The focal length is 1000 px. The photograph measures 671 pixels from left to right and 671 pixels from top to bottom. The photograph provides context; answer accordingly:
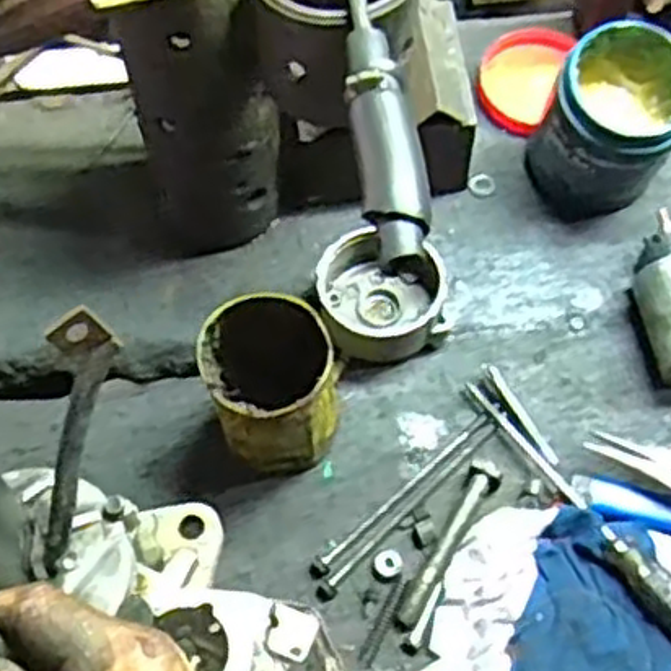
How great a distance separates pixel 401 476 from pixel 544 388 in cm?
11.3

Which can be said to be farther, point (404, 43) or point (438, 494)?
point (438, 494)

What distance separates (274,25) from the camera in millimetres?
522

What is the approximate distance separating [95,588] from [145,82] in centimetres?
30.4

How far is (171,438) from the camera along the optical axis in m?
0.64

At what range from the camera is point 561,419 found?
2.091 ft

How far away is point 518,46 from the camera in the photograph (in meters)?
0.74

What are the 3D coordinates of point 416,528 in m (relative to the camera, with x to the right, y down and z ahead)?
(0.049, 0.118, 0.608)

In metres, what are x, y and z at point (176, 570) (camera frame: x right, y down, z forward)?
(-0.077, 0.114, 0.481)

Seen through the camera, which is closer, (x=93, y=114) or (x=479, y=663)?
(x=479, y=663)

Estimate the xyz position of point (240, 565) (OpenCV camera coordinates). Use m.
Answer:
(-0.058, 0.140, 0.605)

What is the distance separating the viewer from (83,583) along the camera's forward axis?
0.42m

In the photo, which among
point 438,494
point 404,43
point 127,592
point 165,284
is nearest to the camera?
point 127,592

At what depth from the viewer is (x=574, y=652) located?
1.854 ft

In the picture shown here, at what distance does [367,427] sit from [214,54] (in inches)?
9.65

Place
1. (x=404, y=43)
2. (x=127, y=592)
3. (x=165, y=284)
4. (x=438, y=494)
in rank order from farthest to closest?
(x=165, y=284) → (x=438, y=494) → (x=404, y=43) → (x=127, y=592)

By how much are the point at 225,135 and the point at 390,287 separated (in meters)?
0.15

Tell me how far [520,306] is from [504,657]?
0.760ft

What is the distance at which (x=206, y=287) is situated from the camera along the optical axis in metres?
0.68

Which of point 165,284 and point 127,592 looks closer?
point 127,592

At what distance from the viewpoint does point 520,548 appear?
59.3cm

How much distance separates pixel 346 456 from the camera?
0.64 metres

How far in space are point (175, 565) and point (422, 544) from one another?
0.18m
